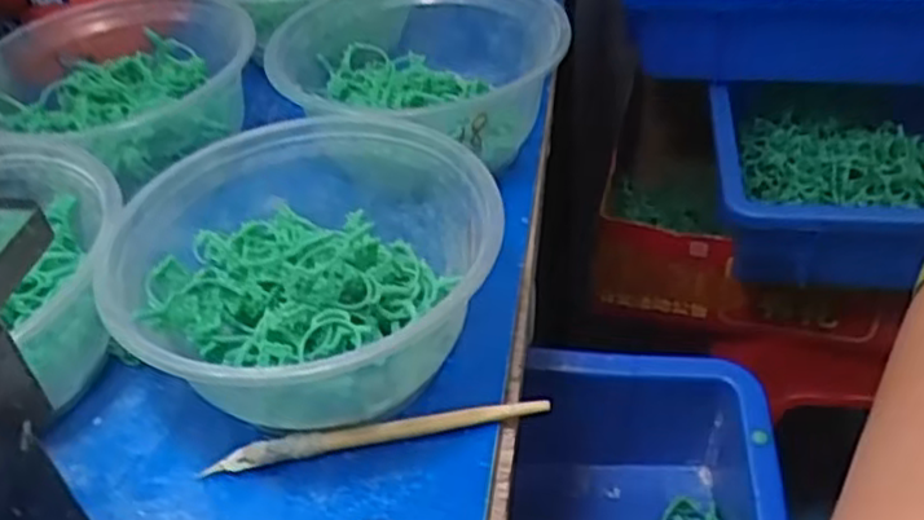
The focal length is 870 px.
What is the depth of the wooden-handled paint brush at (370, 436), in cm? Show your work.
Edge pixels: (210, 466), (549, 400)
True span across the line of sight ≈ 11.9 cm
Span in the image = √((549 − 210)² + (466 − 400)²) = 345 px
Depth = focal length × true span / span in the image = 870 × 11.9 / 345 = 30.0 cm
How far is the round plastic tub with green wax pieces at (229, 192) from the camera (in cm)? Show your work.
Edge pixels: (94, 272), (490, 272)
True span across the line of sight ≈ 14.4 cm
Span in the image = 490 − 94 = 396 px
Depth = focal length × true span / span in the image = 870 × 14.4 / 396 = 31.6 cm
